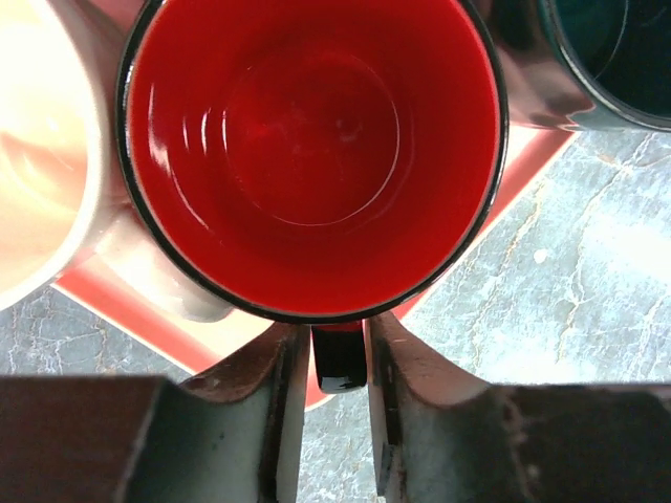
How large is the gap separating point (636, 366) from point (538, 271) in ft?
0.296

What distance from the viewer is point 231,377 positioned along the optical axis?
0.251 feet

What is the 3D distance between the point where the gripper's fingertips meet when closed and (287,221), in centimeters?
3.6

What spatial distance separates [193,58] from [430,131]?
6.9 cm

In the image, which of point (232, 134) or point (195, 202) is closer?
point (195, 202)

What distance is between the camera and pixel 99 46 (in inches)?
3.36

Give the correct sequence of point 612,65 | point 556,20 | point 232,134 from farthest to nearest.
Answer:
point 612,65, point 232,134, point 556,20

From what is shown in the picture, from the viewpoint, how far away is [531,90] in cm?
11.7

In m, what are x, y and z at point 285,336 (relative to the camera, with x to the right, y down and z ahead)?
(-0.014, 0.021, 0.103)

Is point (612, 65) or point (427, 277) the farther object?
point (612, 65)

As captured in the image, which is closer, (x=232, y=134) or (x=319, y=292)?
(x=319, y=292)

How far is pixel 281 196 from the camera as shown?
0.507 ft

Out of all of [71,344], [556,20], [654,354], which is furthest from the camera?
[654,354]

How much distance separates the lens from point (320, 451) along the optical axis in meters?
0.223

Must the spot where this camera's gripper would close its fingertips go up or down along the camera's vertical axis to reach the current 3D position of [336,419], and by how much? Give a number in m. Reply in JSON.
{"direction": "down", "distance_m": 0.069}

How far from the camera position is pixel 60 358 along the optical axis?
0.630 feet

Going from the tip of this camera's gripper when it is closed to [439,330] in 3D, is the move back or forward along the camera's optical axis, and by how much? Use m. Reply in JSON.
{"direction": "forward", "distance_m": 0.060}

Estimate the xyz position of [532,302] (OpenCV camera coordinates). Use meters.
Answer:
(0.098, 0.025, 0.210)

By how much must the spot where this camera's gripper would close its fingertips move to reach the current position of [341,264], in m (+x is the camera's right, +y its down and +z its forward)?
(0.002, -0.016, -0.027)

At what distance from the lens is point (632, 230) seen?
0.204 metres

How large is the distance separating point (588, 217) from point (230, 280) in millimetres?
180

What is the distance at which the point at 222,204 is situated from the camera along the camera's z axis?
5.13 inches

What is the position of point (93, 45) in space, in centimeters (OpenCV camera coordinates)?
(-5.1, -4.3, 8.4)

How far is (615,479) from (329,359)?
0.302 ft

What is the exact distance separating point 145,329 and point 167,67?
124 mm

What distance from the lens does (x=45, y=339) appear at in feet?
0.618

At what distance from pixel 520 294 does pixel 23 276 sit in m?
0.201
